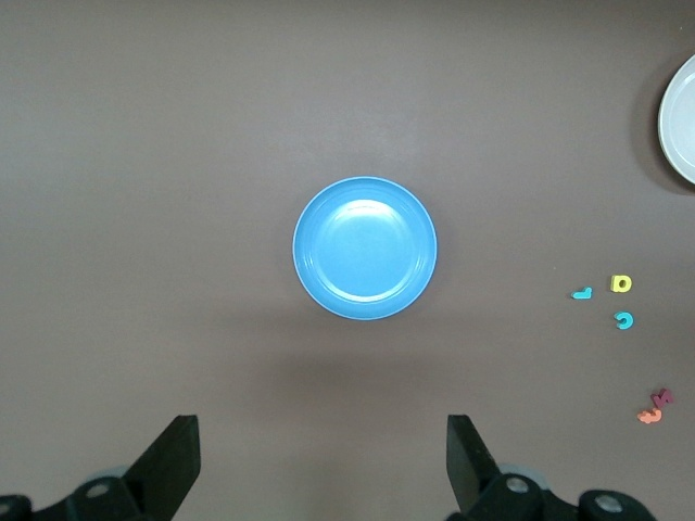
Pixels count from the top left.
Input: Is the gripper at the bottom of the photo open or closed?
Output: The gripper is open, with its two fingers spread wide apart.
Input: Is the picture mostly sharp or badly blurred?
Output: Mostly sharp
Input: Estimate how far from the lens the point at x=293, y=75 is. Round it.
Output: 57 cm
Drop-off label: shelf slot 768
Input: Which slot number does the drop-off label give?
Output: Slot 768
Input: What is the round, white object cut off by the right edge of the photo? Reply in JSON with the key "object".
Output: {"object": "plate"}
Input: From where this photo was taken, how far away is the blue plate located at x=366, y=248? Round it.
Output: 59 cm
